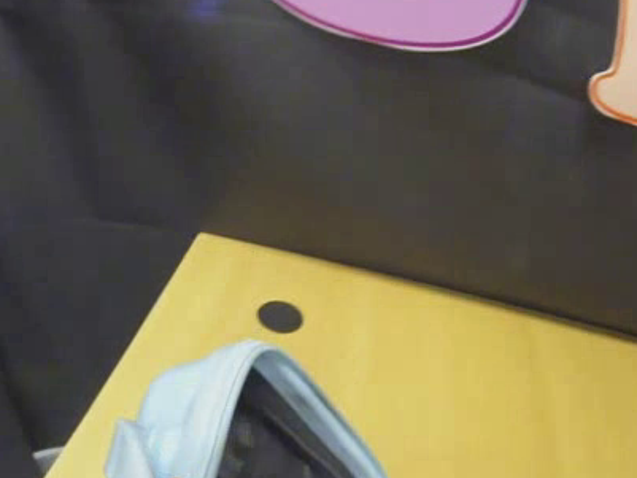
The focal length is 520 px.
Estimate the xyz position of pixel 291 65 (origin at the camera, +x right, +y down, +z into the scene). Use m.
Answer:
(-0.018, -0.206, 0.512)

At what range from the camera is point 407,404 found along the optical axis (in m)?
0.49

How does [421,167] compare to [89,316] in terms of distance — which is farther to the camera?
[89,316]

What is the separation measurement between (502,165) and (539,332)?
0.26m

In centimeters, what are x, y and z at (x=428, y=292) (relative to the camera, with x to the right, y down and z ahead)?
(14.7, 7.6, 66.0)

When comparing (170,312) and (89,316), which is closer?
(170,312)

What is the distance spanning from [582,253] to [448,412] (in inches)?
12.08

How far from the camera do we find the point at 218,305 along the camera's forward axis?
564 millimetres

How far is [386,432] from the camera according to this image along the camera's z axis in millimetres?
456

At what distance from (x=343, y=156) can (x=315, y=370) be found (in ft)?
0.88

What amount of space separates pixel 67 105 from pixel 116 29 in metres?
0.13

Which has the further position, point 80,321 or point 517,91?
point 80,321

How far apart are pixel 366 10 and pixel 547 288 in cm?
45.6

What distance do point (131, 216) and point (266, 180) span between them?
8.00 inches

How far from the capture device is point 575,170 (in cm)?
55.1

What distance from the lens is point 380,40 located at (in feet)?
1.60

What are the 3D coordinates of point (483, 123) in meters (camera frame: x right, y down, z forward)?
(0.190, -0.143, 0.532)

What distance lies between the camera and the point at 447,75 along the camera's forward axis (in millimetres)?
503

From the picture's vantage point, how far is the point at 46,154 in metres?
0.58

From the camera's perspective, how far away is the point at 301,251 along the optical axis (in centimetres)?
67.4

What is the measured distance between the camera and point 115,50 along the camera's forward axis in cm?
50.5
